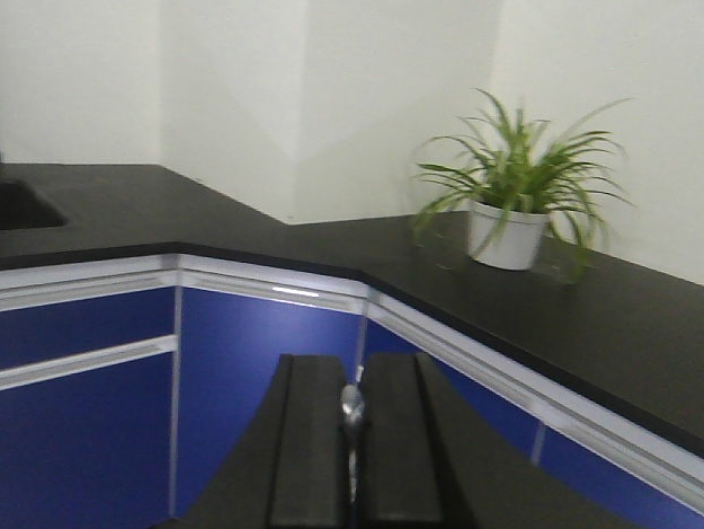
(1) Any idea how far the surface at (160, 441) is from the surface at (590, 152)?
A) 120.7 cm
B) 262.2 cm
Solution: A
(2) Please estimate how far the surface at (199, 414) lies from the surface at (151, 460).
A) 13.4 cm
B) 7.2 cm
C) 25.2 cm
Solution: A
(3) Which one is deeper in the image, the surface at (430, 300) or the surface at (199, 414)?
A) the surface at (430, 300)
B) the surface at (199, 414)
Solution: B
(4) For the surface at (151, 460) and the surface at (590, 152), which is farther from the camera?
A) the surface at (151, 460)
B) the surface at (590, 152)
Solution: B
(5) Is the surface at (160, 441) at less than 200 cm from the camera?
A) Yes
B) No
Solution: A
